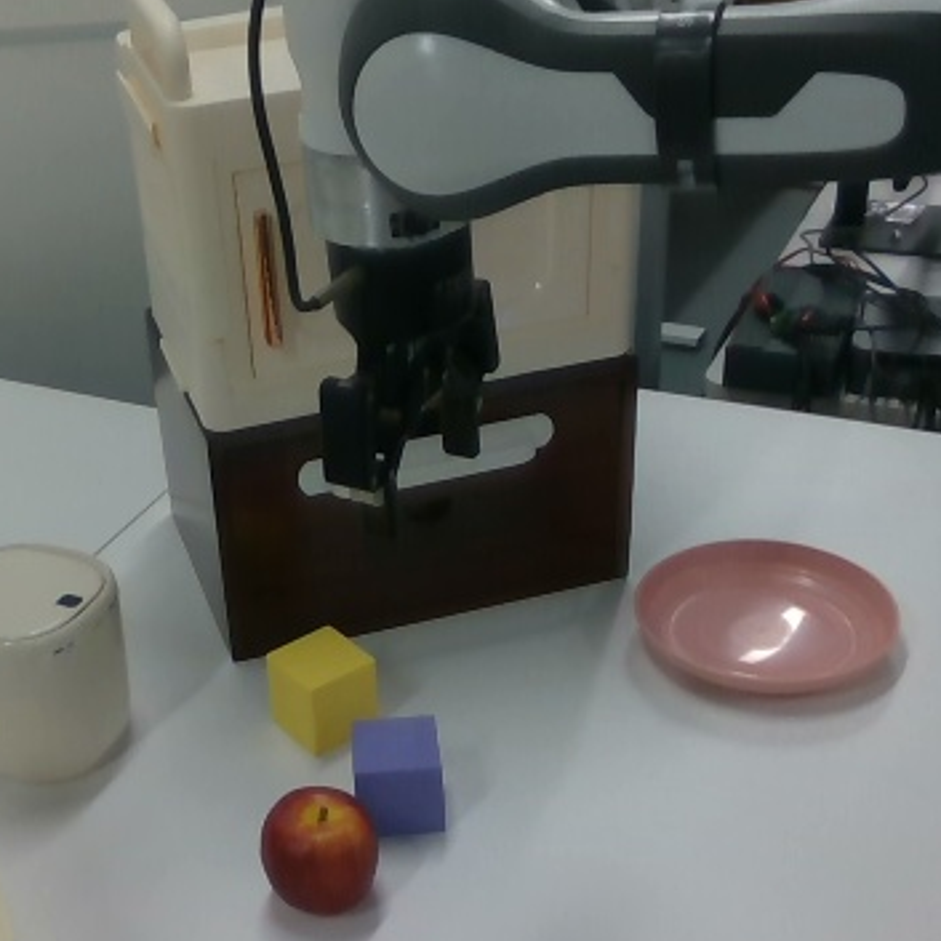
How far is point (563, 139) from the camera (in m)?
0.636
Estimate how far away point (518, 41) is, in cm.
62.6
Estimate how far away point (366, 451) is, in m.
0.842
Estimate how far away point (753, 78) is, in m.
0.596
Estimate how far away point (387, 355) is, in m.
0.845
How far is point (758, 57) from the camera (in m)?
0.593
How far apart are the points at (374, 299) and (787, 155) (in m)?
0.262
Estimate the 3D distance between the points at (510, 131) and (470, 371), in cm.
27.8
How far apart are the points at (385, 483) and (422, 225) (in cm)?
15.1
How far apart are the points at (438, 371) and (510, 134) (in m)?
0.258
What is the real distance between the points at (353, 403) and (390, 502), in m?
0.074
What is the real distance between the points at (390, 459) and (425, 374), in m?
0.049
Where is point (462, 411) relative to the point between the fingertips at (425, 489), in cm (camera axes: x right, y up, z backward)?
2.3, 4.5, -1.1
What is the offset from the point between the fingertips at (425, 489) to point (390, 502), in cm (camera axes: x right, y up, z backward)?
-2.3, -0.9, 4.9
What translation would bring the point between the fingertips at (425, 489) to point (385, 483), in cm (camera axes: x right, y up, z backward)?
-2.7, 0.1, 5.4
